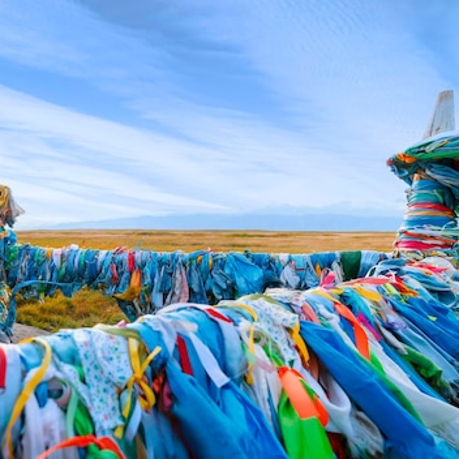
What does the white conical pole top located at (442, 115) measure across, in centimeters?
11 cm.
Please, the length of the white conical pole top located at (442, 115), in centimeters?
23 cm.
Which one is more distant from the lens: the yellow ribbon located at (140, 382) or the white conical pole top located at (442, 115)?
The white conical pole top.
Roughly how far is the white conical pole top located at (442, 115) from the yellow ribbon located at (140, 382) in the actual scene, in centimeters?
189 cm.
